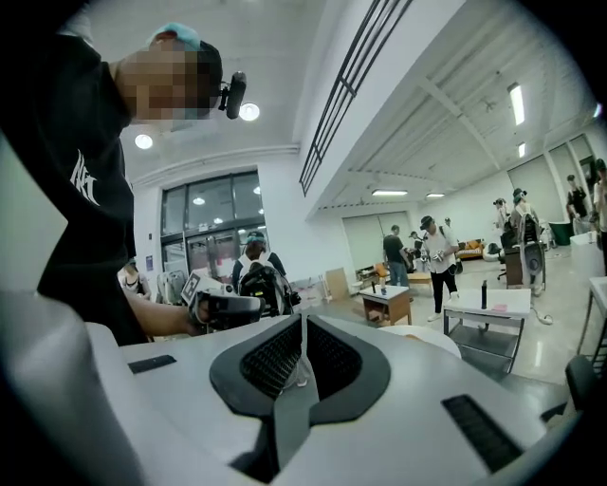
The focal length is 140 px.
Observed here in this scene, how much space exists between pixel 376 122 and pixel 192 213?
4.904 metres

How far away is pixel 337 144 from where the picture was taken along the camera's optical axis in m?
1.797

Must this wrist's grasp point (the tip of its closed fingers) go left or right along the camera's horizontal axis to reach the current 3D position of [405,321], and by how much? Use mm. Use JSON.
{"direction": "right", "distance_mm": 1474}

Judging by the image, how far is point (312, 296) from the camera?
3483 mm

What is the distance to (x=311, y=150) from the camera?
2928 millimetres

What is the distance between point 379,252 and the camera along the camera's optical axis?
15.403 ft

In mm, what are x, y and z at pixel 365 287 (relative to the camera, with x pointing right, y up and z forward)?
(1846, -1234, 4145)

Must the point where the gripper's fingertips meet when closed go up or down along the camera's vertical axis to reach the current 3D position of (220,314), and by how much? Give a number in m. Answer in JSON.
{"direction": "down", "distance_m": 0.068}

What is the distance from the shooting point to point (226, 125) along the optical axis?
284.5 cm

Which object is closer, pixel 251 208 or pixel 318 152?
pixel 318 152

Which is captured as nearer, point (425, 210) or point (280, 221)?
point (280, 221)

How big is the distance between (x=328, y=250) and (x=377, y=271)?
1.722m

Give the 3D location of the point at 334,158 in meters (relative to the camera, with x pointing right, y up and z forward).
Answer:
(0.436, 1.351, 1.954)

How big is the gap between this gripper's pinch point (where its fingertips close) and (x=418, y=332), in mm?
744

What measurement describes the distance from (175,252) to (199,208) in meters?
1.513

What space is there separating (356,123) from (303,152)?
2756 mm

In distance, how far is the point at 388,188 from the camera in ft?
10.702

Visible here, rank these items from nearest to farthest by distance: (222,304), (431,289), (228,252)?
1. (222,304)
2. (431,289)
3. (228,252)

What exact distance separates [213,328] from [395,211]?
6.271m

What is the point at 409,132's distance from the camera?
149.6 centimetres

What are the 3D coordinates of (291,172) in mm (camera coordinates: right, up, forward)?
(-437, 2342, 4184)

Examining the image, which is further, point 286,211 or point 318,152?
point 286,211

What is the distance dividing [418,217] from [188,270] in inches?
330.33

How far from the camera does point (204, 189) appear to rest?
380.8 centimetres

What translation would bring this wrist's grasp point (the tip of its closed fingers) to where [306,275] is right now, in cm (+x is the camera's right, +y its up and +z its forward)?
(4.0, -73.0, 374.9)

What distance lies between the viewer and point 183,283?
10.112 ft

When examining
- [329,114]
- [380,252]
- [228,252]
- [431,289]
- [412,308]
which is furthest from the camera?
[380,252]
